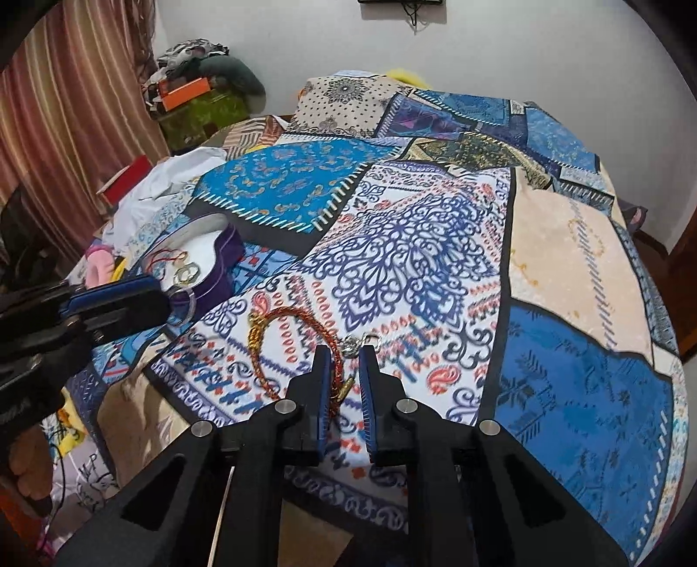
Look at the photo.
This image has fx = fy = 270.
- What's the depth to the point at (x=187, y=212)?
a) 587 mm
b) 836 mm
c) 290 mm
d) 412 mm
- c) 290 mm
- Could you check if the point at (x=455, y=134) is closer to the camera than 880 mm?
a) Yes
b) No
- a) Yes
- What's the camera depth reading for the point at (x=238, y=178)?
a) 307 mm
b) 668 mm
c) 453 mm
- a) 307 mm
- Compute the depth of the point at (x=347, y=227) in camera coordinates.
a) 25 mm
b) 114 mm
c) 245 mm
d) 53 mm
- c) 245 mm
- Could you estimate how far the point at (x=538, y=437) is from the camera?
a) 125 mm
b) 79 mm
- b) 79 mm
- I'm wondering how far the point at (x=538, y=437) is from the point at (x=347, y=227).
a) 219 mm
b) 21 mm
c) 45 mm
d) 100 mm
- a) 219 mm
